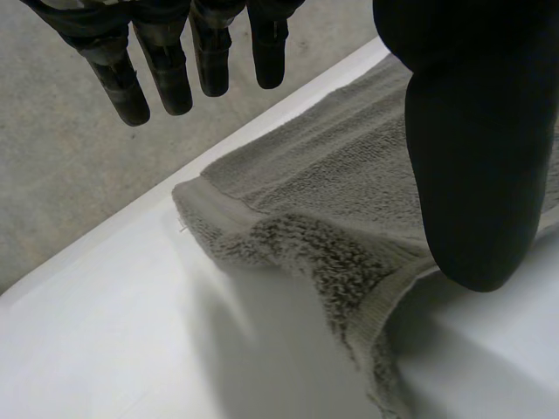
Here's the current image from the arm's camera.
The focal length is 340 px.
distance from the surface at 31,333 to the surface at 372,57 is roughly seventy-six centimetres
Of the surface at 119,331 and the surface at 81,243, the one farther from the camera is the surface at 81,243.
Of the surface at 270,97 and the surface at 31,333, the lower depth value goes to the surface at 31,333.
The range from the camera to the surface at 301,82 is seventy-eight centimetres.
